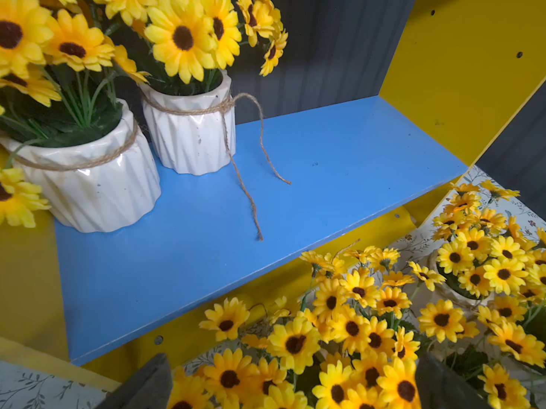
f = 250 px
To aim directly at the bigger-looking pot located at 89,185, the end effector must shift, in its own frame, up.
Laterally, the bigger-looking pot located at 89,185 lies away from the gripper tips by 14.9 cm left.
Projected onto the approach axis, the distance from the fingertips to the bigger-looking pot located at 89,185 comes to 11.5 cm.
